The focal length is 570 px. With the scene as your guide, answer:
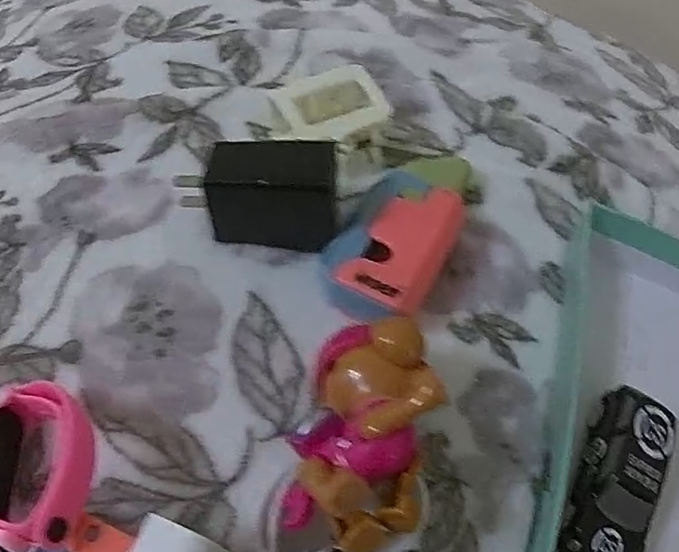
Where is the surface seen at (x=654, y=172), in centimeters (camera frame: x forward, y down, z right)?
(30.5, -7.3, 18.8)

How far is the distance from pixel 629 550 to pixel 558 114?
248 millimetres

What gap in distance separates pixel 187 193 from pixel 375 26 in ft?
0.62

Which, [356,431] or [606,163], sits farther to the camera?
[606,163]

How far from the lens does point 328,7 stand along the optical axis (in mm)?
371

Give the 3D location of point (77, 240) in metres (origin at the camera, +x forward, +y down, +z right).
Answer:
(0.240, -0.021, -0.116)

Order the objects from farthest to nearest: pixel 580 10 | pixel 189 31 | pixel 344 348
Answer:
pixel 580 10 → pixel 189 31 → pixel 344 348

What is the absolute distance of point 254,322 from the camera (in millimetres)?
221

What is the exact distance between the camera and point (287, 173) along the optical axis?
21.5cm

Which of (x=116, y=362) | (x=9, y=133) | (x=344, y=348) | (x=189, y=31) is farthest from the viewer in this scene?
(x=189, y=31)

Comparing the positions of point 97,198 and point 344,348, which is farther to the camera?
point 97,198

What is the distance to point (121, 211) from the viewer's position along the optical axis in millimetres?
251

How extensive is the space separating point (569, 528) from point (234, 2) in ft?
1.23

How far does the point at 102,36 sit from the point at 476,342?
0.31m

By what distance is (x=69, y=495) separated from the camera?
0.488ft

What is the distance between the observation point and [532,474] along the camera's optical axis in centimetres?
19.6

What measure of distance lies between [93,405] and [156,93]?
0.18 m

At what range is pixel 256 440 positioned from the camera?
7.64 inches

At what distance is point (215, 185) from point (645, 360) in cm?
19.4

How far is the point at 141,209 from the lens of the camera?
9.93 inches

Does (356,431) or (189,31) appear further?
(189,31)

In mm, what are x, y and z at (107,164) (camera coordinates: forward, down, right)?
(269, -61, -113)

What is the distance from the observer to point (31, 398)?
0.577 ft
